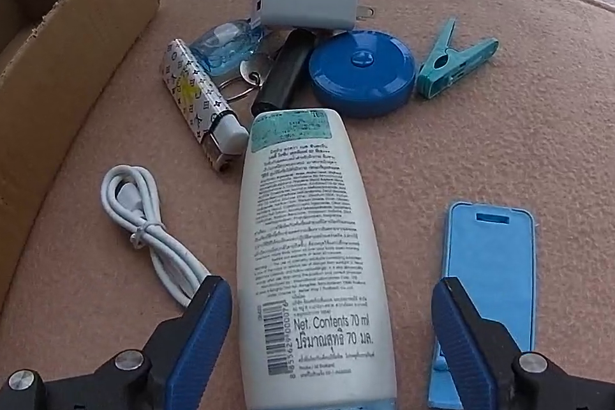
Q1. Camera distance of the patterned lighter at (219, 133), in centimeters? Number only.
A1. 16

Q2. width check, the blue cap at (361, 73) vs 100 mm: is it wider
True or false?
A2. false

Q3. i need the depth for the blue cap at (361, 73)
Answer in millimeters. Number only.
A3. 174

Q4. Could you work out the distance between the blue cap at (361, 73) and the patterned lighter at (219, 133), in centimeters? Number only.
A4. 7

